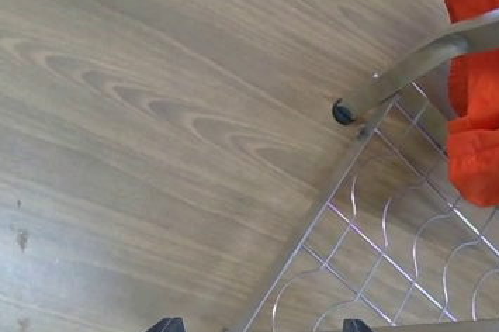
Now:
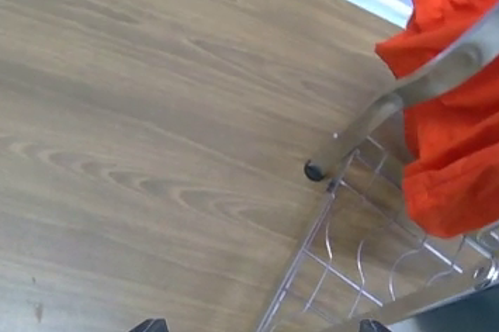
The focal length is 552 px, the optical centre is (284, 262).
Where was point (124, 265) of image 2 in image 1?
[123, 196]
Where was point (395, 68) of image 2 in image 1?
[456, 5]
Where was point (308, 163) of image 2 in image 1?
[337, 103]
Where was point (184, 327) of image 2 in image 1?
[185, 273]
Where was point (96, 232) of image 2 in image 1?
[94, 155]
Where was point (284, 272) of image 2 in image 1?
[299, 222]
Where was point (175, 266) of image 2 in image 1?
[180, 203]
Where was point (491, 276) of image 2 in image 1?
out of view
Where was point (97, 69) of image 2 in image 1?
out of view
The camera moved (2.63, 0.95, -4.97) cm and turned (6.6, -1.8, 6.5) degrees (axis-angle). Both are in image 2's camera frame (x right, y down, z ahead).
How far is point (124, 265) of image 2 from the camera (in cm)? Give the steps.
Match in image 1: (123, 196)
Lens distortion: small
Corrected for the turn = (123, 196) rotated by (-6.6, 1.8, -6.5) degrees = (140, 277)
Shift in x = 140 - 124 = 16 px
Pixels from centre = 140 - 284 = -144 px
Depth = (focal length × move right - pixels from centre × move ahead) / shift = (552 × 2.63 - (-144) × (-4.97)) / 16 = (1451.76 - 715.68) / 16 = 736.08 / 16 = 46.0 cm
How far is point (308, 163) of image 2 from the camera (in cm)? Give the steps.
Match in image 1: (337, 103)
Lens distortion: small
Corrected for the turn = (337, 103) rotated by (-6.6, 1.8, -6.5) degrees = (339, 164)
Shift in x = 339 - 308 = 31 px
Pixels from centre = 339 - 284 = 55 px
Depth = (focal length × move right - pixels from centre × move ahead) / shift = (552 × 2.63 - 55 × (-4.97)) / 31 = (1451.76 - (-273.35)) / 31 = 1725.11 / 31 = 55.6 cm
